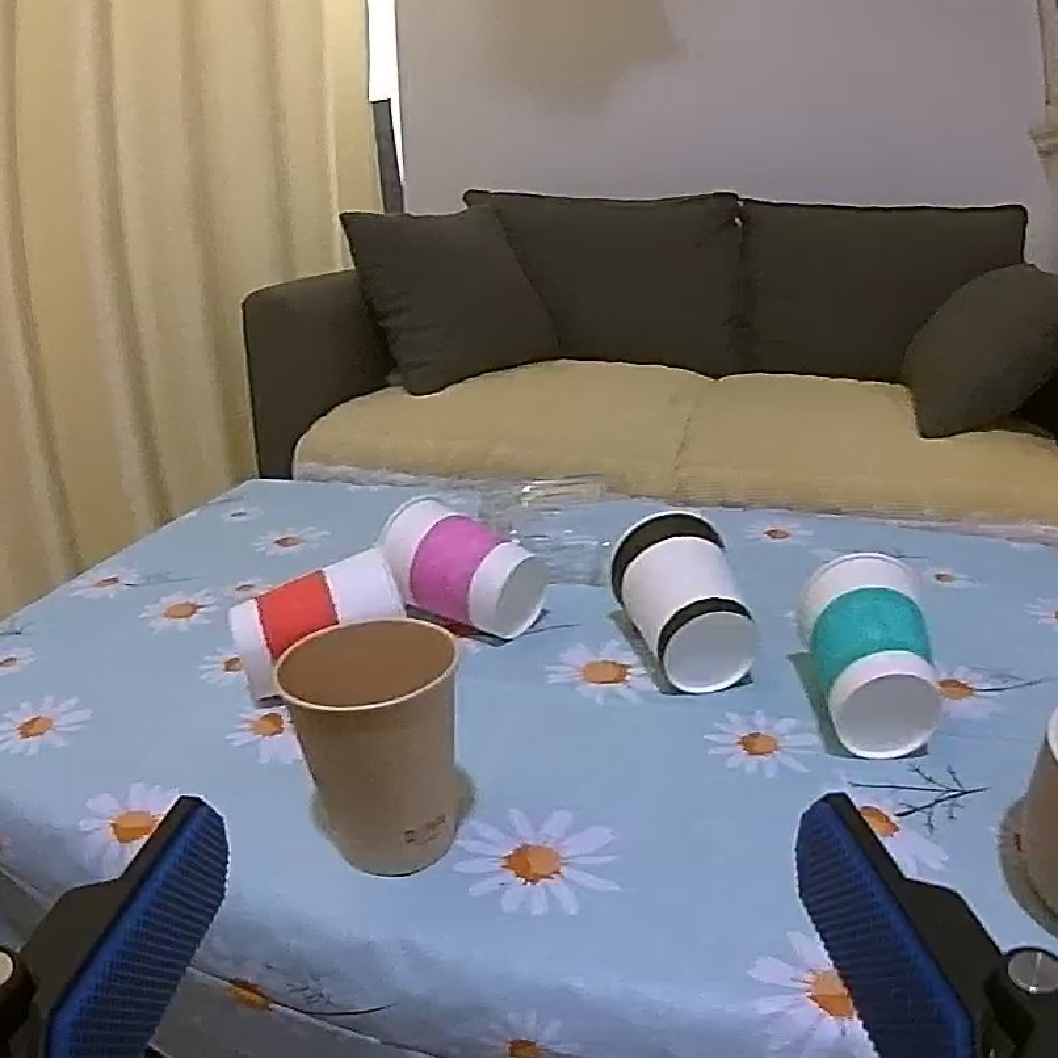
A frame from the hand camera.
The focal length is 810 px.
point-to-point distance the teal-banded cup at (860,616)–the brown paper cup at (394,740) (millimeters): 237
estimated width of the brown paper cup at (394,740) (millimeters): 57
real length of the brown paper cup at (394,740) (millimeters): 104
